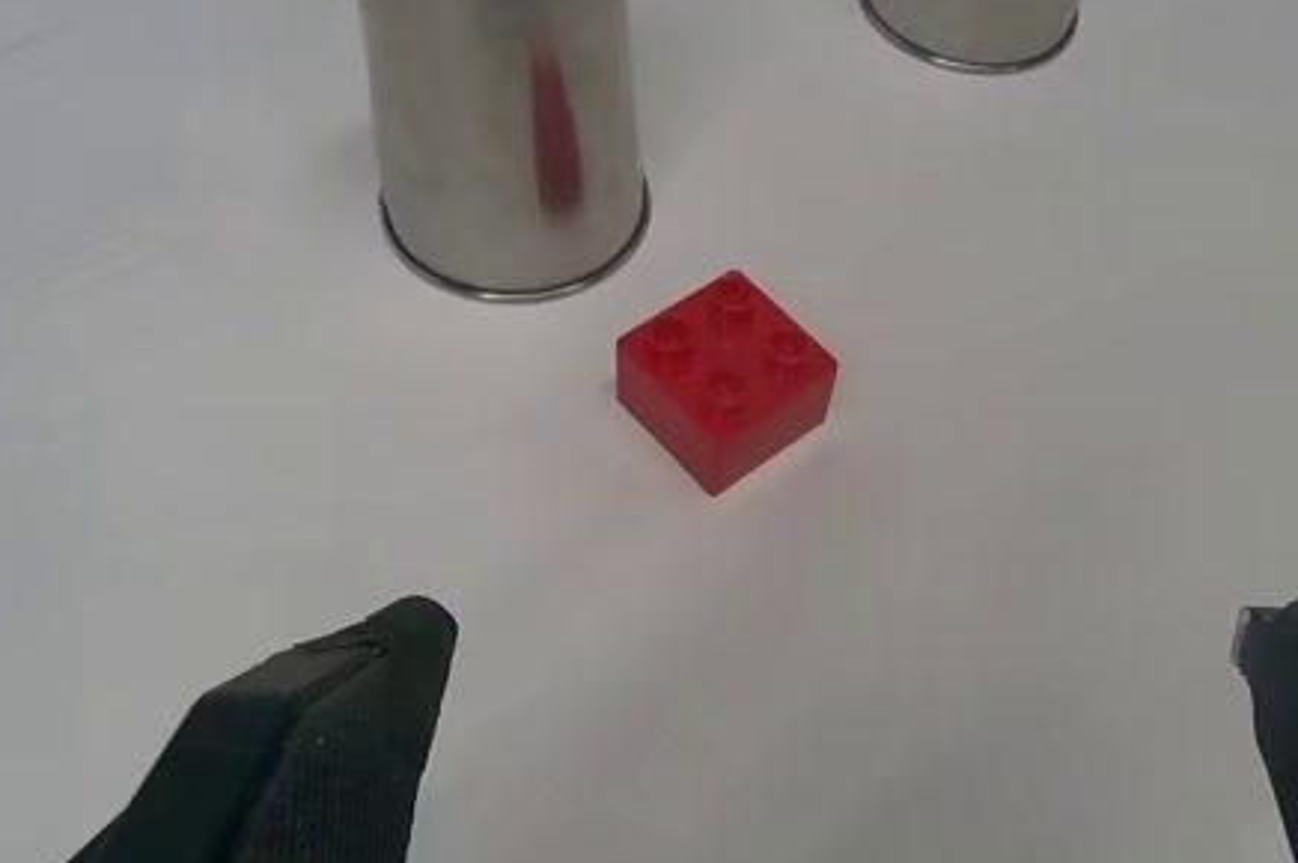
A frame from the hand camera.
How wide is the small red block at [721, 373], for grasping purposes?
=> 36 millimeters.
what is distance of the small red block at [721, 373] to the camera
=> 226 millimeters.
